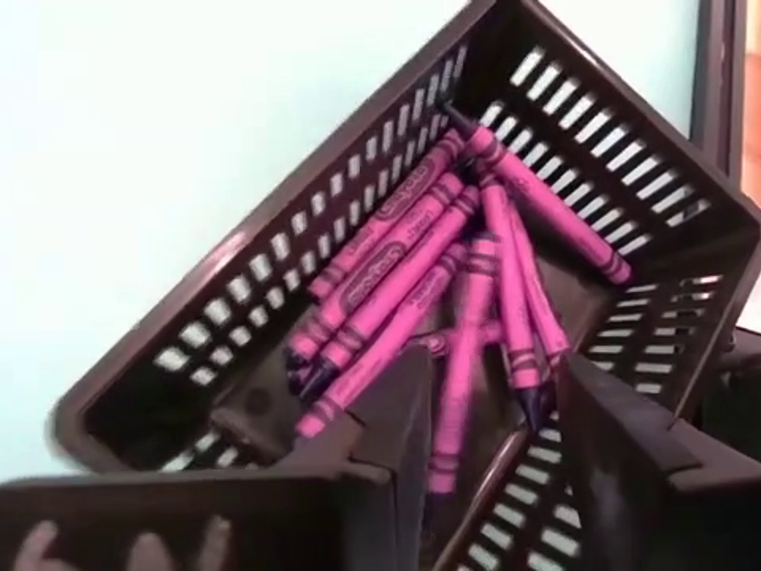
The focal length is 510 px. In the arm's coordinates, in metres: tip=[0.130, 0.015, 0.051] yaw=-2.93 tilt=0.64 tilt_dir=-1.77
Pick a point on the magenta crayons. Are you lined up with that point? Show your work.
Magenta crayons: pixel (411, 272)
Where the gripper would land if lowered vertically: (441, 382)
Error right in the picture ≈ -0.009 m
Error up in the picture ≈ 0.033 m
Picture right, in the arm's axes = (cos(yaw), sin(yaw)) = (cos(-2.93), sin(-2.93)) = (-0.978, -0.210)
Picture up, in the arm's axes = (-sin(yaw), cos(yaw)) = (0.210, -0.978)
Move = error right × picture right + error up × picture up = -0.009 × (-0.978, -0.210) + 0.033 × (0.210, -0.978) = (0.016, -0.030) m
Goal = tip + move = (0.130, 0.015) + (0.016, -0.030) = (0.146, -0.015) m
Length of the move = √(0.016² + (-0.030)²) = 0.034 m
Lined up (within 0.02 m)? 0.034 ≥ 0.02, so no
